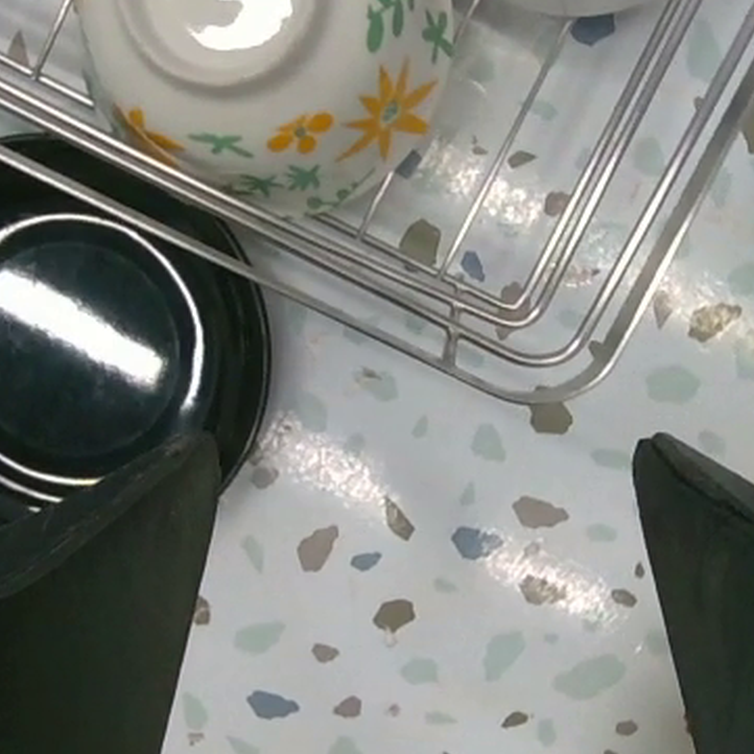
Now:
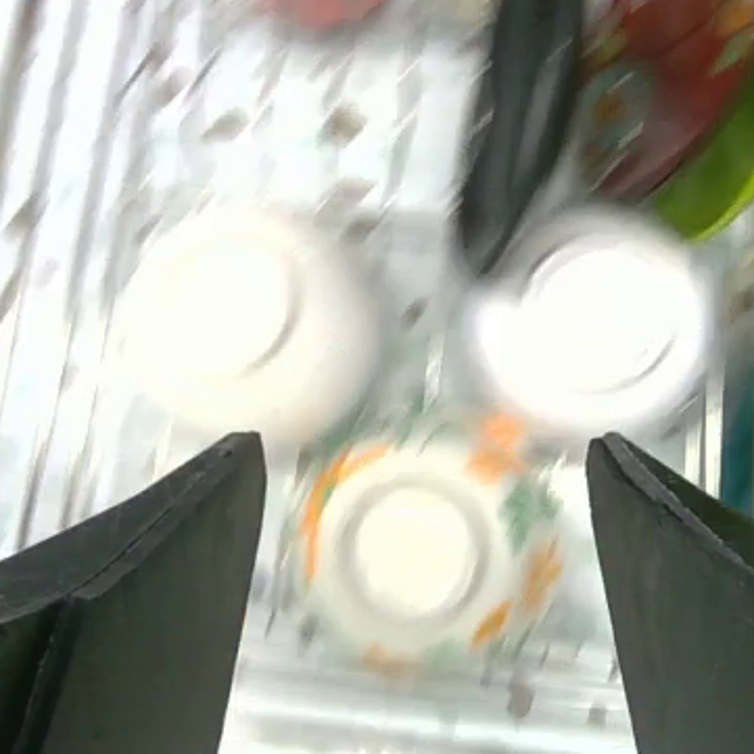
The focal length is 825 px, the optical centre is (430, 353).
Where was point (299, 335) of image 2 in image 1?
out of view
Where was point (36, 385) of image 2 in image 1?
out of view
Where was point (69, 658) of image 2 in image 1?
on the gripper
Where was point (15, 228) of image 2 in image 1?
out of view
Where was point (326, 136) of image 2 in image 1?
out of view
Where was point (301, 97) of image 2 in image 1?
out of view
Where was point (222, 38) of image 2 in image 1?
out of view
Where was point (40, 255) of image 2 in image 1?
out of view
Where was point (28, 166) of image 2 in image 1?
out of view
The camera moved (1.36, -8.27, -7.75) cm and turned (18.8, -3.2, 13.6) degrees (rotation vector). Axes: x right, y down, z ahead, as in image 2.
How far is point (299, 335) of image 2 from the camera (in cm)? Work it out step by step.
In image 1: out of view, so can't triangulate
Estimated depth ~ 31.9 cm
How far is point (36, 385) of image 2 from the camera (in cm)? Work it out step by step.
In image 1: out of view, so can't triangulate
Estimated depth ~ 41.1 cm
